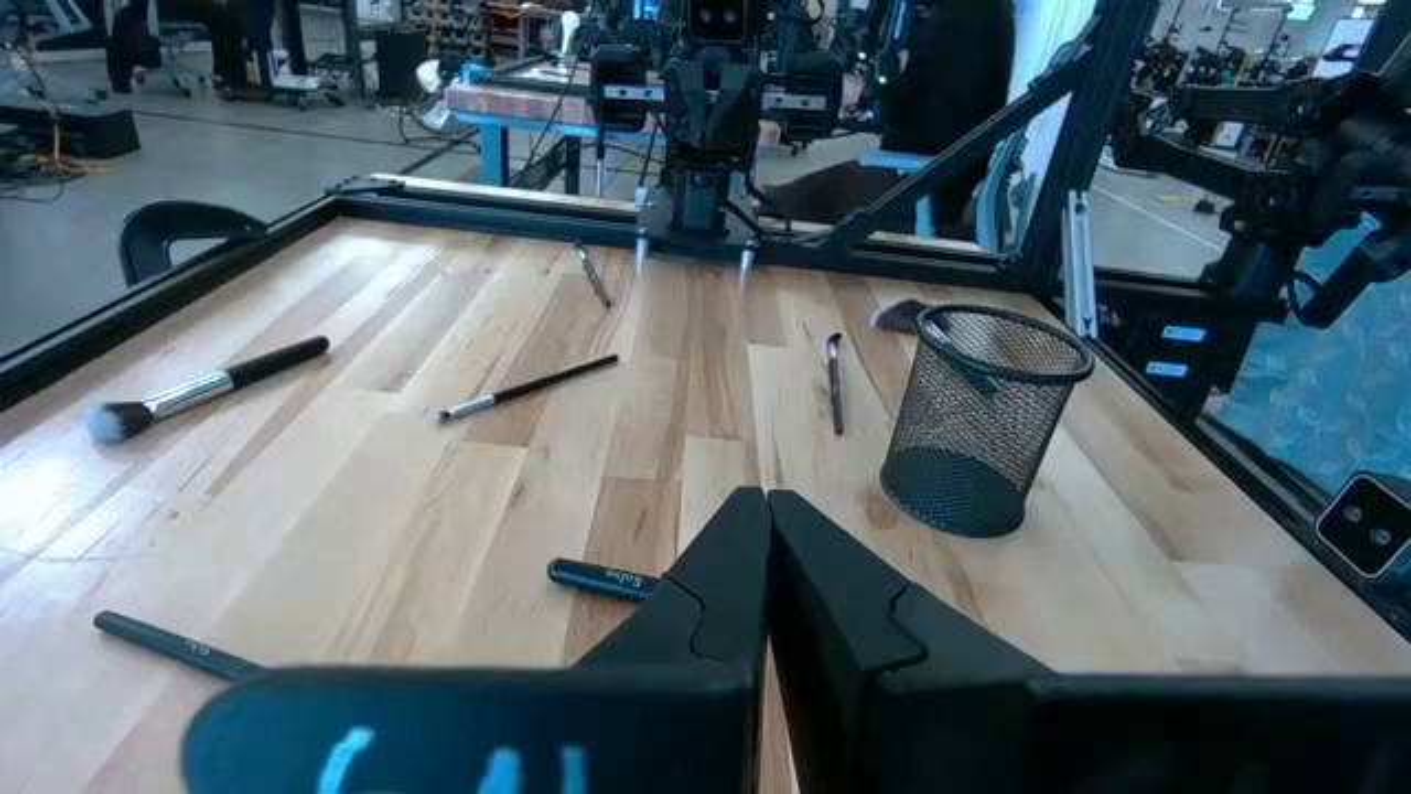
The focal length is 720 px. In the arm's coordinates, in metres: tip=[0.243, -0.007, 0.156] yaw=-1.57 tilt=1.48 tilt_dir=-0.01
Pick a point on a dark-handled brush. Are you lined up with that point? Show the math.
Dark-handled brush: pixel (203, 658)
Spot straight below the gripper: below the image
Offset right in the image ≈ -0.180 m
Offset up in the image ≈ 0.102 m
Image right, in the arm's axes = (cos(yaw), sin(yaw)) = (cos(-1.57), sin(-1.57)) = (0.001, -1.000)
Image up, in the arm's axes = (-sin(yaw), cos(yaw)) = (1.000, 0.001)
Move = offset right * image right + offset up * image up = -0.180 * (0.001, -1.000) + 0.102 * (1.000, 0.001) = (0.102, 0.180) m
Goal = tip + move = (0.243, -0.007) + (0.102, 0.180) = (0.345, 0.173) m
Distance to move = sqrt(0.102^2 + 0.180^2) = 0.207 m
Lined up (within 0.02 m)? 0.207 >= 0.02, so no
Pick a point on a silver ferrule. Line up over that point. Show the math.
Silver ferrule: pixel (208, 387)
Spot straight below the gripper: below the image
Offset right in the image ≈ -0.285 m
Offset up in the image ≈ 0.277 m
Image right, in the arm's axes = (cos(yaw), sin(yaw)) = (cos(-1.57), sin(-1.57)) = (0.001, -1.000)
Image up, in the arm's axes = (-sin(yaw), cos(yaw)) = (1.000, 0.001)
Move = offset right * image right + offset up * image up = -0.285 * (0.001, -1.000) + 0.277 * (1.000, 0.001) = (0.277, 0.285) m
Goal = tip + move = (0.243, -0.007) + (0.277, 0.285) = (0.520, 0.278) m
Distance to move = sqrt(0.277^2 + 0.285^2) = 0.397 m
Lined up before moving (within 0.02 m)? 0.397 >= 0.02, so no
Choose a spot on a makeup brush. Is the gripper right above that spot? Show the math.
Makeup brush: pixel (120, 420)
Spot straight below the gripper: below the image
Offset right in the image ≈ -0.302 m
Offset up in the image ≈ 0.233 m
Image right, in the arm's axes = (cos(yaw), sin(yaw)) = (cos(-1.57), sin(-1.57)) = (0.001, -1.000)
Image up, in the arm's axes = (-sin(yaw), cos(yaw)) = (1.000, 0.001)
Move = offset right * image right + offset up * image up = -0.302 * (0.001, -1.000) + 0.233 * (1.000, 0.001) = (0.233, 0.302) m
Goal = tip + move = (0.243, -0.007) + (0.233, 0.302) = (0.476, 0.295) m
Distance to move = sqrt(0.233^2 + 0.302^2) = 0.381 m
Lined up (within 0.02 m)? 0.381 >= 0.02, so no
